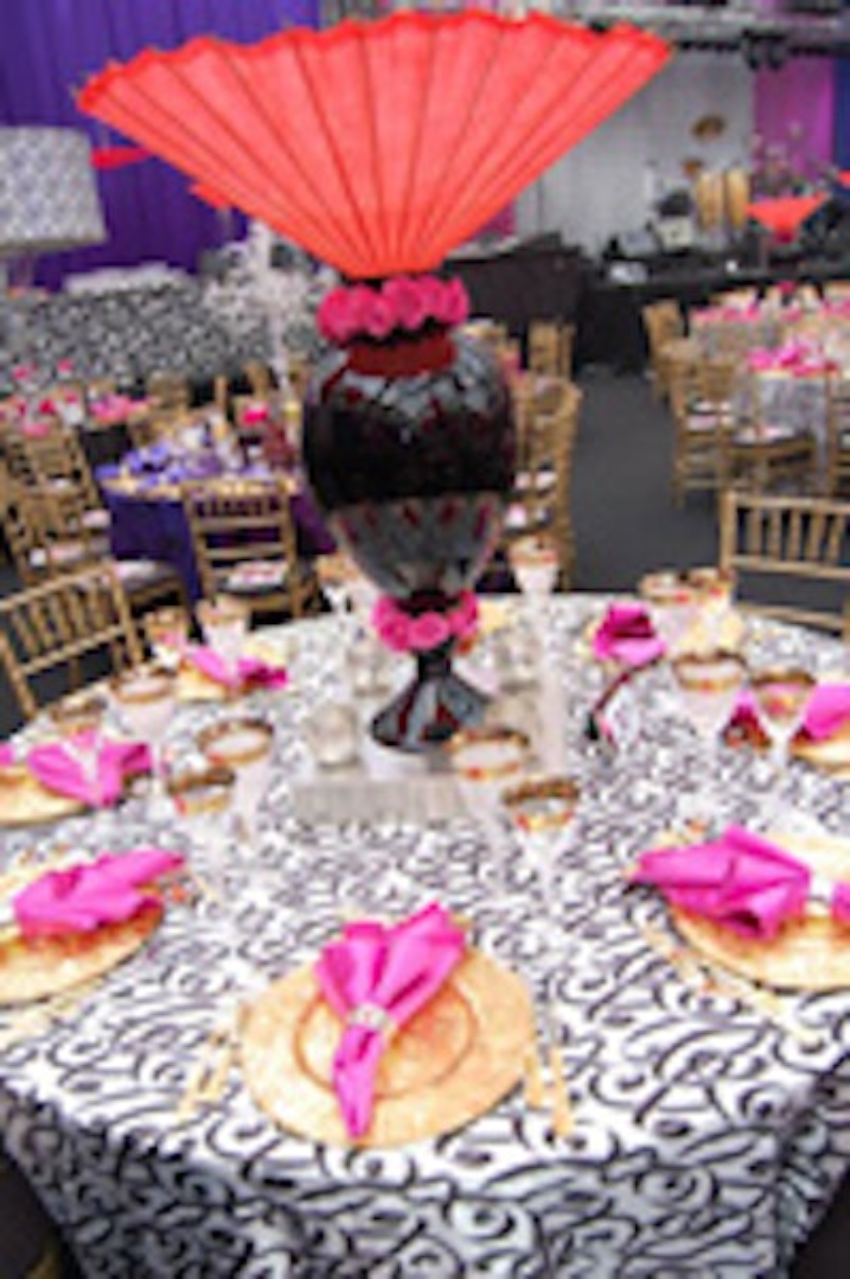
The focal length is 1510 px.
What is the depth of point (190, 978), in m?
1.781
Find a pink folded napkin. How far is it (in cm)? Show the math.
Location: (381, 995)
Edge pixels: (345, 1124), (432, 904)
Apparent size = sqrt((432 - 345)^2 + (1124 - 904)^2) = 237 px
True size ≈ 26.4 cm
Depth = focal length * true size / apparent size = 1510 * 26.4 / 237 = 168.2 cm
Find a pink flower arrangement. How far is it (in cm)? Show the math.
Location: (392, 309)
Edge pixels: (319, 319), (468, 298)
Apparent size = sqrt((468 - 319)^2 + (319 - 298)^2) = 150 px
True size ≈ 19.3 cm
Depth = focal length * true size / apparent size = 1510 * 19.3 / 150 = 194.3 cm
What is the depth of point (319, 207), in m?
1.878
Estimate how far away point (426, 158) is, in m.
1.818
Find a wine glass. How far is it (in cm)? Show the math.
Location: (708, 717)
Edge pixels: (702, 825), (712, 649)
Apparent size = sqrt((712 - 702)^2 + (825 - 649)^2) = 176 px
True size ≈ 21.8 cm
Depth = focal length * true size / apparent size = 1510 * 21.8 / 176 = 187.0 cm
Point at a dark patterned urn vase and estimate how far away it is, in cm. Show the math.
Location: (415, 498)
Edge pixels: (360, 290), (432, 744)
Apparent size = sqrt((432 - 360)^2 + (744 - 290)^2) = 460 px
True size ≈ 61.0 cm
Depth = focal length * true size / apparent size = 1510 * 61.0 / 460 = 200.2 cm
